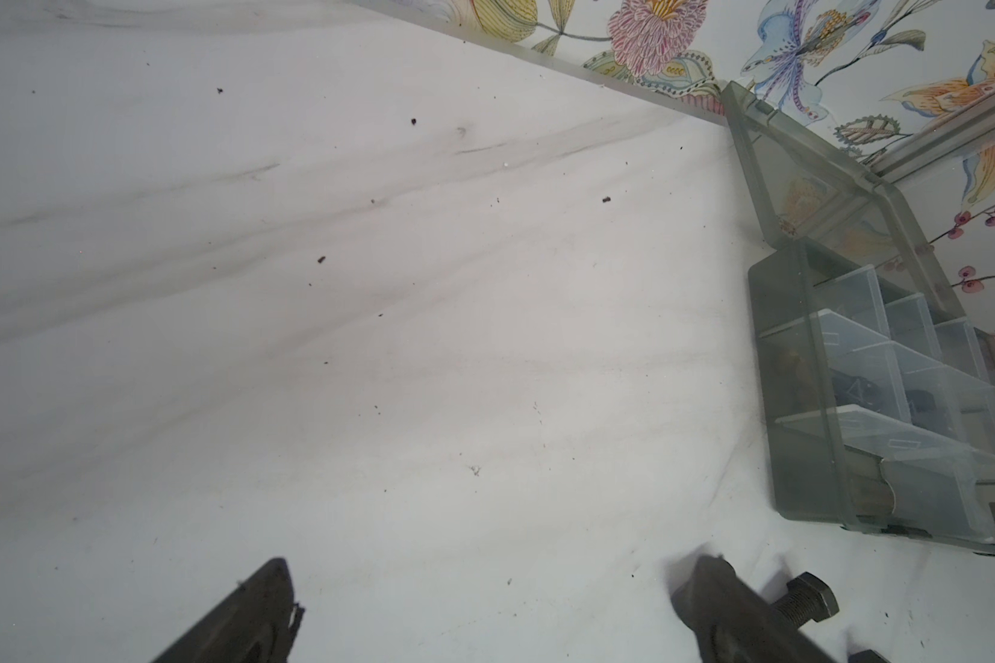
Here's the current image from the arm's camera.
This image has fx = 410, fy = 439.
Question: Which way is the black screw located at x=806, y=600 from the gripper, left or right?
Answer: Right for the black screw located at x=806, y=600.

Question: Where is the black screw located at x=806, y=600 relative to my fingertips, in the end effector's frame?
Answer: You'd move 19.0cm right, 14.9cm down and 9.3cm forward.

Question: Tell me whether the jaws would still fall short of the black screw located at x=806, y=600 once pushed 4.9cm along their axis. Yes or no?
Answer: yes

